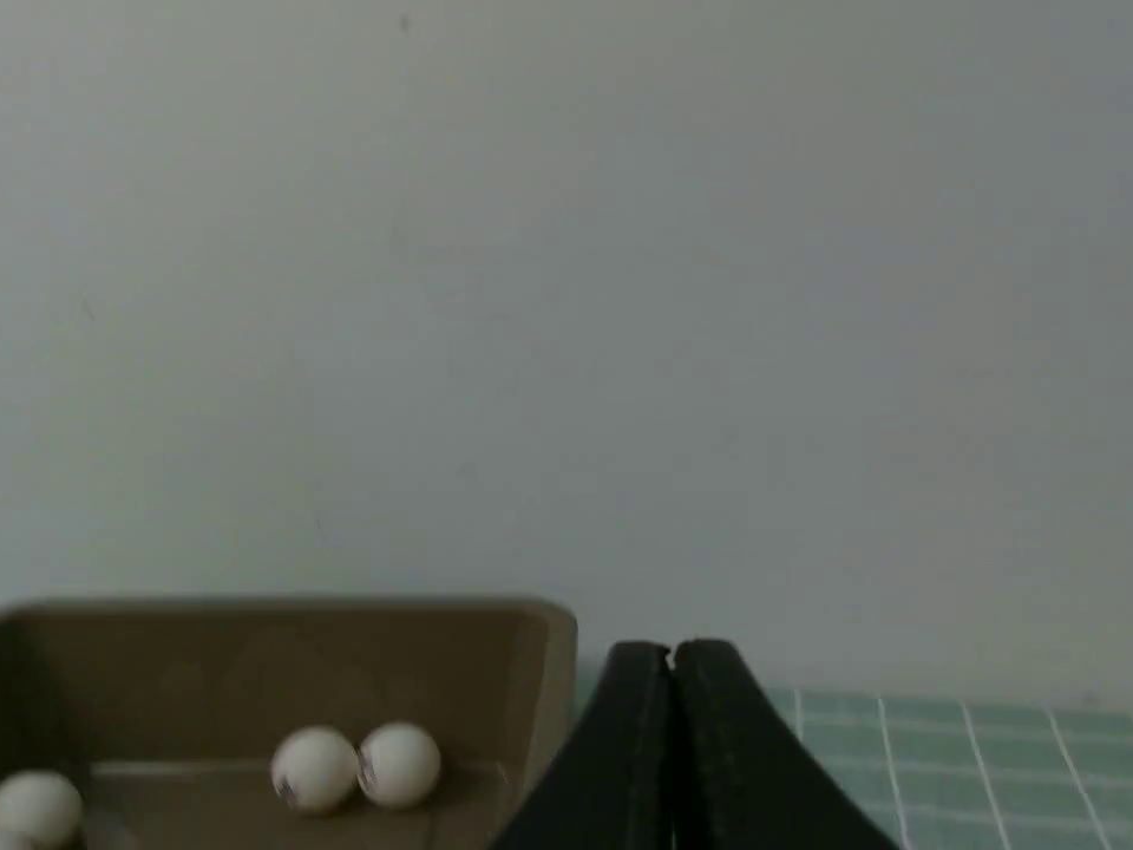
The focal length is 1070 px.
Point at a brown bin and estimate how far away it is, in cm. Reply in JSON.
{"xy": [141, 694], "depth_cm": 56.2}
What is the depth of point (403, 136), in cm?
53.6
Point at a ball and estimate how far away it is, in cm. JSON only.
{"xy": [398, 751], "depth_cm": 52.6}
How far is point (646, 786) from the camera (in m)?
0.086
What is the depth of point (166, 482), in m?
0.640
